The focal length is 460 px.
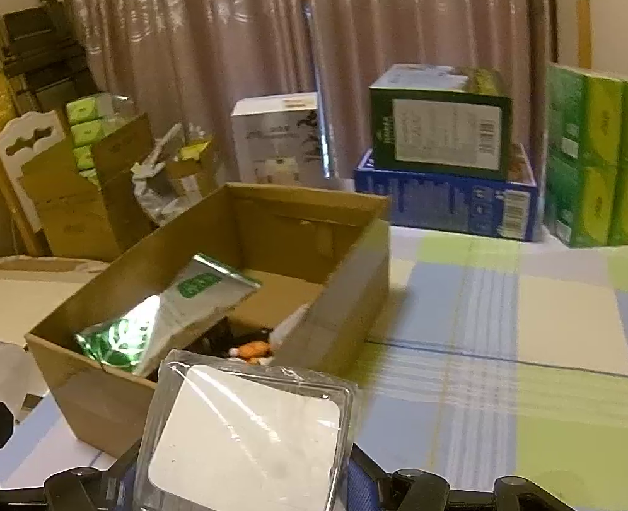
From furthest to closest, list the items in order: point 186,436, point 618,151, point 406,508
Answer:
point 618,151, point 186,436, point 406,508

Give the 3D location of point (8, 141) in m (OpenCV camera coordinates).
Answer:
(-0.964, -0.417, 1.278)

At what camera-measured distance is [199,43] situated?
5.496ft

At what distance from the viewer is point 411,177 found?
682 mm

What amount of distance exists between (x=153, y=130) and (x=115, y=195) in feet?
2.332

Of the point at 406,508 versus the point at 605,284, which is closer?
the point at 406,508

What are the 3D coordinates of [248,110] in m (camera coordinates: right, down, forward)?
(-0.097, -0.230, 0.715)

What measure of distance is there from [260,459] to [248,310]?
0.447 metres

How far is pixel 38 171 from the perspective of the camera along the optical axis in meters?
1.264

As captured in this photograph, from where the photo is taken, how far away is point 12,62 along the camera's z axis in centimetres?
145.1

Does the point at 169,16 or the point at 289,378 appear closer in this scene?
the point at 289,378

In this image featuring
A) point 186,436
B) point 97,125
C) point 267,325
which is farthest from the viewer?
point 97,125

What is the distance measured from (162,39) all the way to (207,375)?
188.9 centimetres

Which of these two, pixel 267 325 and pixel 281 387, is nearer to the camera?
pixel 281 387

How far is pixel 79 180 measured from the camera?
1188 mm

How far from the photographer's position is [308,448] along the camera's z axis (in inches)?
4.87

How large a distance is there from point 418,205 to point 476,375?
31.6cm

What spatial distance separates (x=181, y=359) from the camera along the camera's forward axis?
0.139 m

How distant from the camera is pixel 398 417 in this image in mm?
407

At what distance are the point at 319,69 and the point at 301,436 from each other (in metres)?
1.631

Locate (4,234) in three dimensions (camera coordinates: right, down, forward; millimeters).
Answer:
(-1183, -125, 1552)

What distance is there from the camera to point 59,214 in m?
1.252

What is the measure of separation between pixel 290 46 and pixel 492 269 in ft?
4.167
